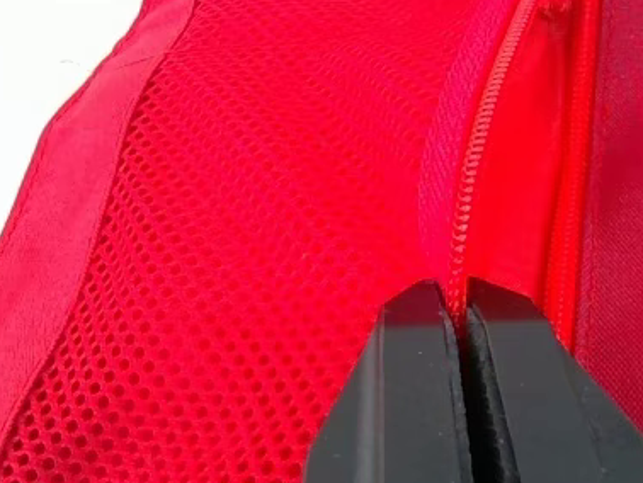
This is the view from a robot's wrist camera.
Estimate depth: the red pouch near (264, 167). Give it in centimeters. Close to 14.1 centimeters.
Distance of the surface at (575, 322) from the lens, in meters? Depth: 0.109 meters.
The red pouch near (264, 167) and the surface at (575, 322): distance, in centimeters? It's about 6.9 centimeters.
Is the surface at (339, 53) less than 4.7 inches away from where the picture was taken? nope
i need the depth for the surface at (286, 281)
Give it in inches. About 5.0 inches from the camera.
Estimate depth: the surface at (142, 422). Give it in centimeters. 12.6 centimeters.
